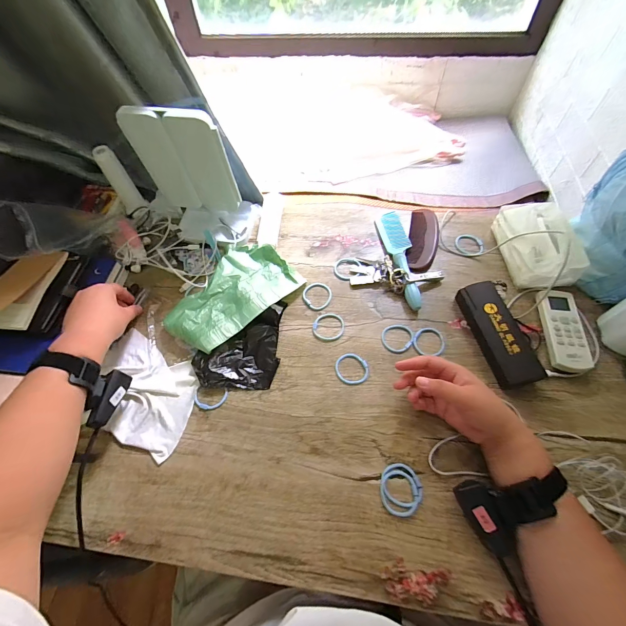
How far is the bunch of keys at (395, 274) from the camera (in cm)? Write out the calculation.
Edge pixels: (348, 268), (442, 280)
Actual span ≈ 16.1 cm
Span in pixels = sqrt((442 - 348)^2 + (280 - 268)^2) = 95 px
Focal length ≈ 320 px
Distance from the camera = focal length * actual span / span in pixels = 320 * 16.1 / 95 = 54.2 cm
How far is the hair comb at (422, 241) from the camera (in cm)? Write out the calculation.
Edge pixels: (427, 209), (419, 272)
Actual span ≈ 11.7 cm
Span in pixels = sqrt((427 - 419)^2 + (272 - 209)^2) = 64 px
Distance from the camera = focal length * actual span / span in pixels = 320 * 11.7 / 64 = 58.5 cm
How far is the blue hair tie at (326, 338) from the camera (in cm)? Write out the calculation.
Edge pixels: (312, 327), (345, 327)
Actual span ≈ 5.3 cm
Span in pixels = 345 - 312 = 33 px
Distance from the camera = focal length * actual span / span in pixels = 320 * 5.3 / 33 = 51.4 cm
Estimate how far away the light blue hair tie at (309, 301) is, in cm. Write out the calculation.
Edge pixels: (301, 297), (332, 297)
Actual span ≈ 5.2 cm
Span in pixels = 332 - 301 = 31 px
Distance from the camera = focal length * actual span / span in pixels = 320 * 5.2 / 31 = 53.7 cm
